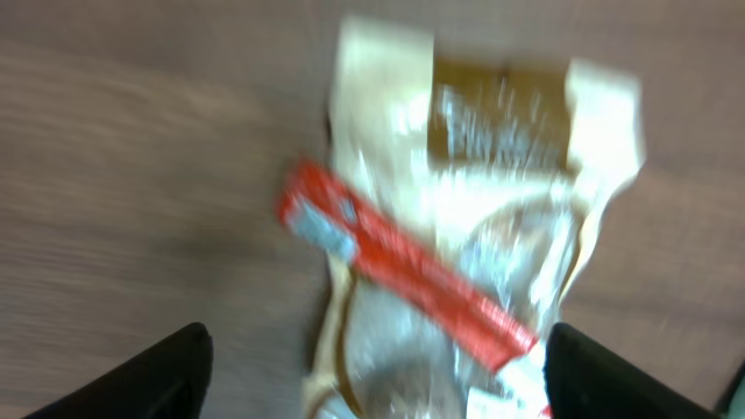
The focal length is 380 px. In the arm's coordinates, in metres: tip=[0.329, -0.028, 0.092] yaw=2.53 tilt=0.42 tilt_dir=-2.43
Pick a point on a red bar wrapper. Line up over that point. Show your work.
Red bar wrapper: pixel (327, 215)
Where the gripper would land: (351, 272)
Error right in the picture ≈ -0.011 m
Error up in the picture ≈ 0.026 m
Picture right, in the arm's axes = (cos(yaw), sin(yaw)) = (cos(2.53), sin(2.53)) = (-0.819, 0.574)
Picture up, in the arm's axes = (-sin(yaw), cos(yaw)) = (-0.574, -0.819)
Move = error right · picture right + error up · picture up = -0.011 · (-0.819, 0.574) + 0.026 · (-0.574, -0.819) = (-0.006, -0.028) m
Goal = tip + move = (0.329, -0.028) + (-0.006, -0.028) = (0.323, -0.056) m
Length of the move = √((-0.006)² + (-0.028)²) = 0.029 m
Lined up before the move (within 0.02 m)? 0.029 ≥ 0.02, so no
